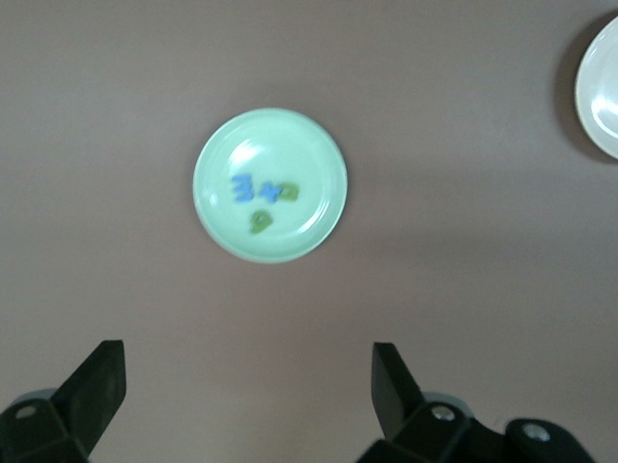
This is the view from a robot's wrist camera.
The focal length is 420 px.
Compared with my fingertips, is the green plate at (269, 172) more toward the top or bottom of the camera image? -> The green plate at (269, 172) is nearer the top of the camera image than the fingertips.
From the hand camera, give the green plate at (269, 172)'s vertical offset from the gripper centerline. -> Around 7.3 cm up, I think.
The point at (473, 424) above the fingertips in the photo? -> No.
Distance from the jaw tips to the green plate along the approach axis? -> 41.3 cm ahead.
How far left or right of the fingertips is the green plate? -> 0.3 cm right, roughly.
